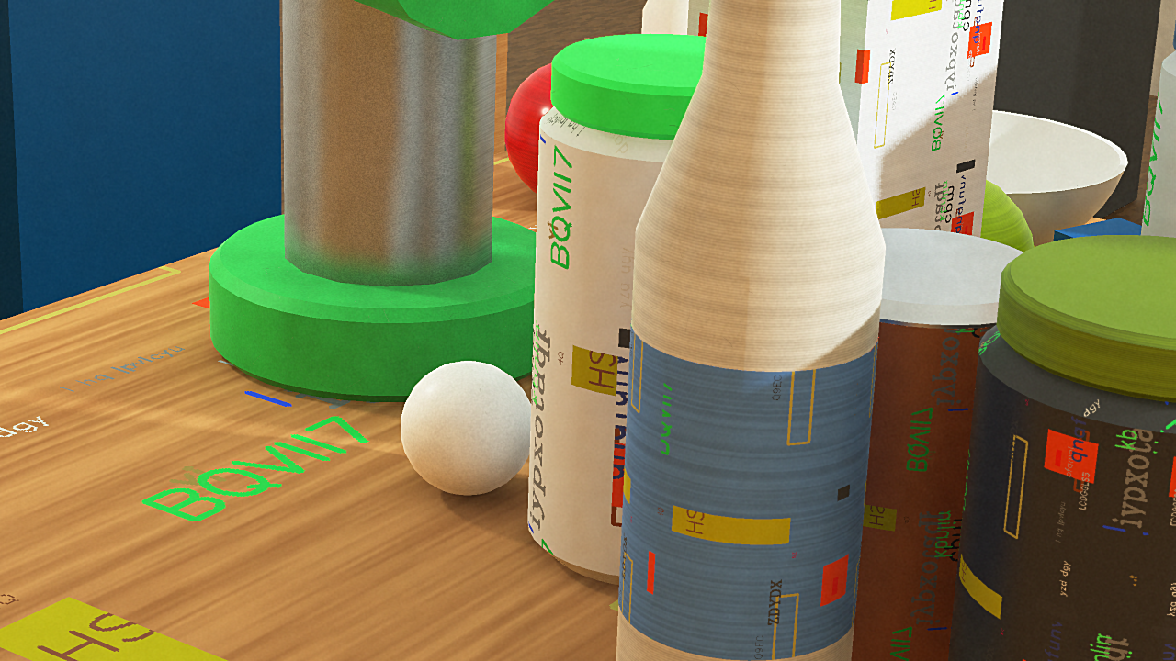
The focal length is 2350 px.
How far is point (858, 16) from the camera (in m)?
0.701
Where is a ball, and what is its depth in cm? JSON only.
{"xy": [467, 428], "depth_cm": 72.7}
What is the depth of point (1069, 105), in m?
3.787
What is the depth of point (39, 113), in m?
2.324
